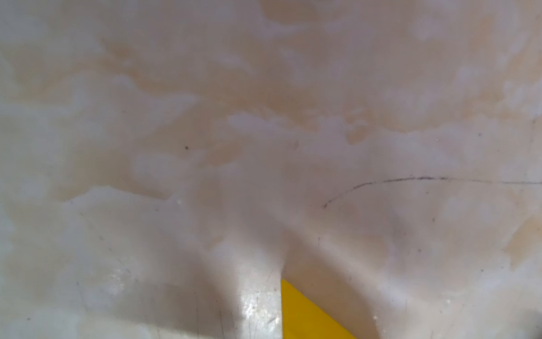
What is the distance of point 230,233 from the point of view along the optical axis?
95mm

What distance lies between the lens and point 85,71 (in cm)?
8.6

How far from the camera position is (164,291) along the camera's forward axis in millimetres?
99

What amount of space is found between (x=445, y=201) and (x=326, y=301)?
0.051 meters

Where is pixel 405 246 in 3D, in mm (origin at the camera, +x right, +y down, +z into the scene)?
(46, 25, 97)

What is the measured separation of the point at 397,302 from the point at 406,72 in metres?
0.073

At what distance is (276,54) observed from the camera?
0.084 metres

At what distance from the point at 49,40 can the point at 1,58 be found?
0.011m

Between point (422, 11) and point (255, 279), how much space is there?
88mm

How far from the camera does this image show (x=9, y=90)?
0.284 feet

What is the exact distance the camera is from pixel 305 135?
0.290 feet

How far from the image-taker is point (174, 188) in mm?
92

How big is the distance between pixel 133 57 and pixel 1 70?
2.9 cm

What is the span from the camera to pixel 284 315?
0.275ft

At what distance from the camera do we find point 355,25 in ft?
0.269

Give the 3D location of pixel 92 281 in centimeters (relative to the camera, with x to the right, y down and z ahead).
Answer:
(-5.1, 3.1, 9.8)

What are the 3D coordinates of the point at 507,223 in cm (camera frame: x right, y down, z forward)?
(8.5, 1.8, 9.5)

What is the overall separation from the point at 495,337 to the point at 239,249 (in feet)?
0.358
